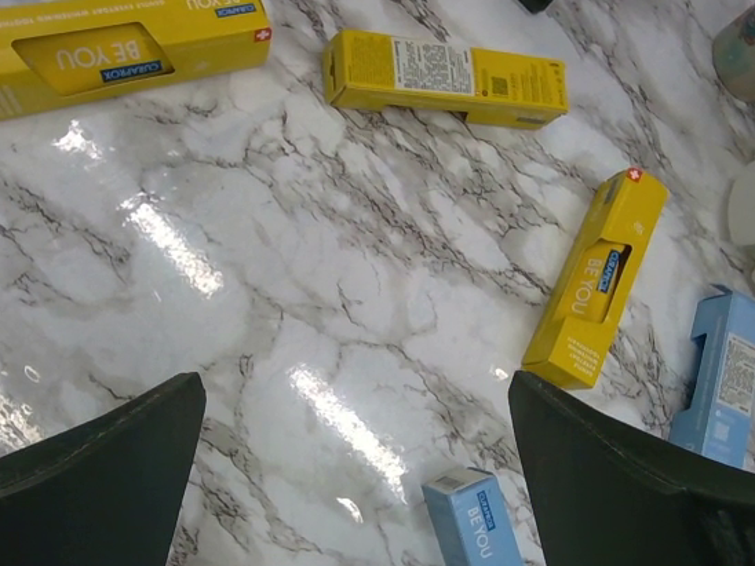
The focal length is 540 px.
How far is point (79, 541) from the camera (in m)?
0.088
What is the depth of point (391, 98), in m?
0.336
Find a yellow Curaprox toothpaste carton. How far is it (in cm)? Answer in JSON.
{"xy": [374, 70], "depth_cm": 32.2}
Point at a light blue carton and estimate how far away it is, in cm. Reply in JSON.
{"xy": [464, 500], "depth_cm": 30.2}
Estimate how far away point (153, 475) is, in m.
0.116
